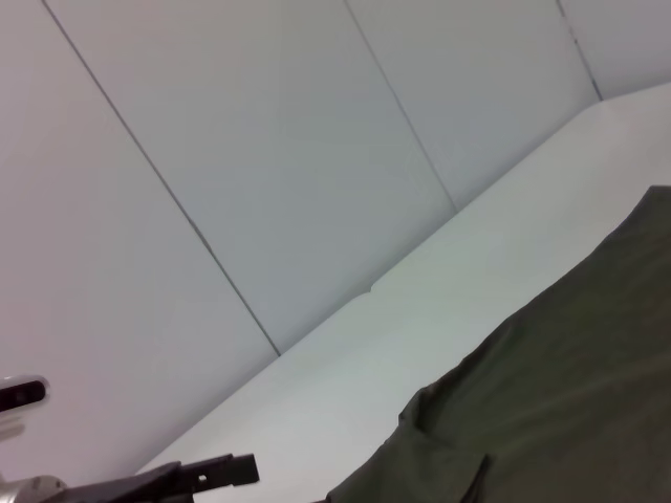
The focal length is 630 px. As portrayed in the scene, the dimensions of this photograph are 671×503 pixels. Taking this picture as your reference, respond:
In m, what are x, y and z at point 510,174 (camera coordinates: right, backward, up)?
(0.283, -1.067, 0.134)

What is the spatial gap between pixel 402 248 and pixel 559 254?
1.118ft

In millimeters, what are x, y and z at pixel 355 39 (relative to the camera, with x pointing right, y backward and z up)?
(22, -956, 322)

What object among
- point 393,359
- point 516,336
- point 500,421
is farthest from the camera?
point 393,359

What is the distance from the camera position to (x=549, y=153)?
1050 millimetres

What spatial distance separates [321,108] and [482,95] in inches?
11.98

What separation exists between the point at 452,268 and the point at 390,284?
0.110m

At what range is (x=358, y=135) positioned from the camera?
3.177ft

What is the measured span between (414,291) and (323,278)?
0.553 ft

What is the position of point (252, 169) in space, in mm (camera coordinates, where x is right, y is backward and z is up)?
(-125, -893, 120)

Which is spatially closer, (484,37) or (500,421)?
(500,421)

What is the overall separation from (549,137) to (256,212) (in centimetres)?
56.4

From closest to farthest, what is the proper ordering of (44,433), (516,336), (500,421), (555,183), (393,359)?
(500,421) → (516,336) → (393,359) → (44,433) → (555,183)

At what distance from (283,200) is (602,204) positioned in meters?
0.424

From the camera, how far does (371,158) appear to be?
982mm

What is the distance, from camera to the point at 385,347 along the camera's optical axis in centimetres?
73.6

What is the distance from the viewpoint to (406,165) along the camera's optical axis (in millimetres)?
1012

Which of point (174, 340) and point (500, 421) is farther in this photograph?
point (174, 340)

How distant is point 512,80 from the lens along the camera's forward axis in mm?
1099

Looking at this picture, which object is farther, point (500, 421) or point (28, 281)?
point (28, 281)

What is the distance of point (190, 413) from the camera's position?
0.865 m

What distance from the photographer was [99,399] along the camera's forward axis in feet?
2.662

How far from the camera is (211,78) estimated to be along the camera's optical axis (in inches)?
33.85
